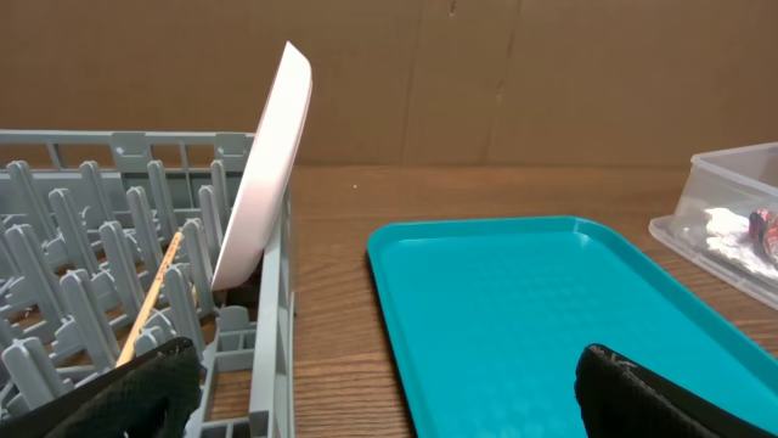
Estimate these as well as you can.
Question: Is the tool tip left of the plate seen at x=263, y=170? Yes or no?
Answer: no

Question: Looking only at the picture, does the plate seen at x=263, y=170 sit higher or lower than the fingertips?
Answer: In the picture, the plate seen at x=263, y=170 appears higher than the fingertips.

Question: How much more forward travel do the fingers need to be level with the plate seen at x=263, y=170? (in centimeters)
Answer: Roughly 13.1cm ahead of the tips.

